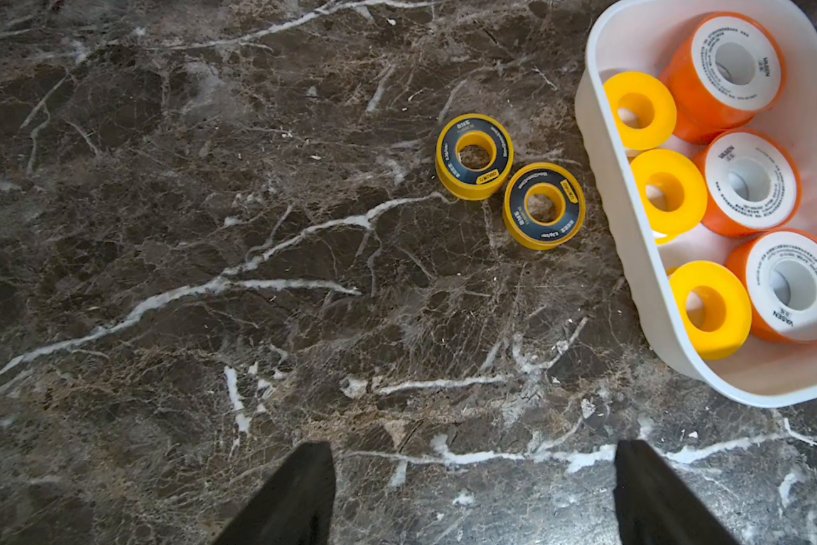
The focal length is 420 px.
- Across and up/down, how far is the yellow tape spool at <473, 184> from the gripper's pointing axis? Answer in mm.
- Right 2mm, down 22mm
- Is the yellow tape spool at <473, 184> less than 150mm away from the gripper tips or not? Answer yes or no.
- No
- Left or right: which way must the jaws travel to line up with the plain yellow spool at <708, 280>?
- Right
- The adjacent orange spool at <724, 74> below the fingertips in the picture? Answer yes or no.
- No
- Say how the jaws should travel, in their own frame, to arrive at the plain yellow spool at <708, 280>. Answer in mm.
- Right 154mm, down 68mm, forward 165mm
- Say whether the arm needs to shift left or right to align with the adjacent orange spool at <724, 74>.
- Right
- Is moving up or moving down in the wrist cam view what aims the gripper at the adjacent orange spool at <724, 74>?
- Up
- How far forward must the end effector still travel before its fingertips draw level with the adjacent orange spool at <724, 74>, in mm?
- 254mm
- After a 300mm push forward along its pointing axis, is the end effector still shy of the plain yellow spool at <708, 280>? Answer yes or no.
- No
